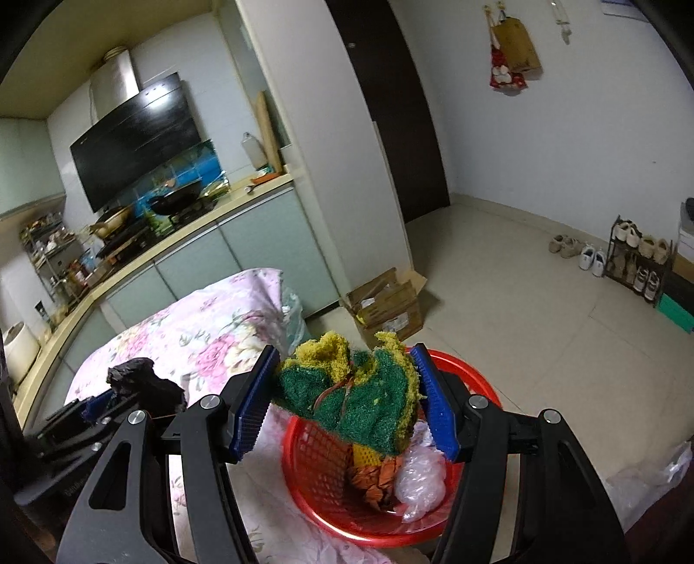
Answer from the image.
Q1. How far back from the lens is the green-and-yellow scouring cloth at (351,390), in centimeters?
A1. roughly 8.8 centimeters

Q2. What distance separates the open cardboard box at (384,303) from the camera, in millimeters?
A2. roughly 1030 millimeters

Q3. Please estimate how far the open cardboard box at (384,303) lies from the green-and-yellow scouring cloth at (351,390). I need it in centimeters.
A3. roughly 95.5 centimeters

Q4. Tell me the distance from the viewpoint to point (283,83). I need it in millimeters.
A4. roughly 689 millimeters

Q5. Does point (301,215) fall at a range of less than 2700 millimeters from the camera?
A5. yes

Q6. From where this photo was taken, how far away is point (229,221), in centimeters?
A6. roughly 106.3 centimeters

